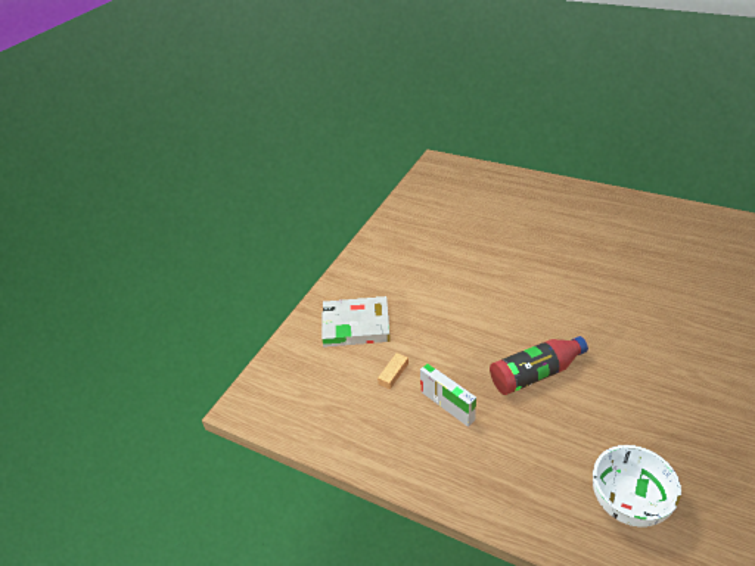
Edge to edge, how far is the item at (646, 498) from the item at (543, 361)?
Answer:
6.6 inches
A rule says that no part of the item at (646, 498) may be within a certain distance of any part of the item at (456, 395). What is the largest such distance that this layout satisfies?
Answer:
7.6 inches
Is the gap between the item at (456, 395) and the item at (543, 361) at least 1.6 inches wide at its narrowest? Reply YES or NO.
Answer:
YES
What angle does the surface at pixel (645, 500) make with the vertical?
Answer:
90 deg
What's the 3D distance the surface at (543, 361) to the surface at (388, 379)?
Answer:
10.1 inches
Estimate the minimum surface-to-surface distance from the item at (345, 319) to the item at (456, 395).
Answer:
4.8 inches
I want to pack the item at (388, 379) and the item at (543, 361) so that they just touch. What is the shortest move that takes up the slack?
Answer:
5.6 inches
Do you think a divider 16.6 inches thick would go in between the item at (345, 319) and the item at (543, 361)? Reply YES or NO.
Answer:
NO
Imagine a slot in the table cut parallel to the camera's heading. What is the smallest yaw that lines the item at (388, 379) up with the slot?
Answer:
34 deg
